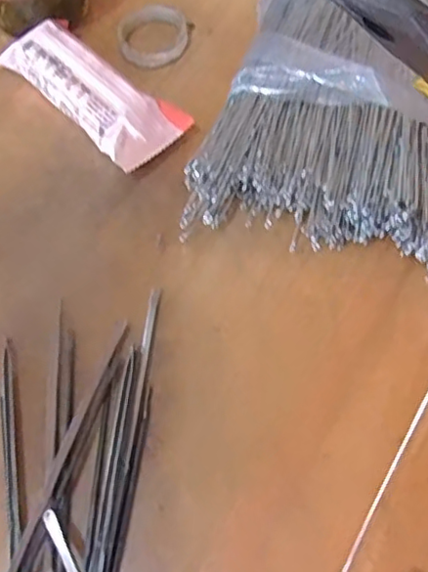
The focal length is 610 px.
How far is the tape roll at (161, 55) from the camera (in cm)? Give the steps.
Edges: (117, 35), (189, 35)
True size ≈ 4.8 cm
Apparent size = 189 - 117 = 72 px
Distance from the camera = focal length × true size / apparent size = 610 × 4.8 / 72 = 40.7 cm
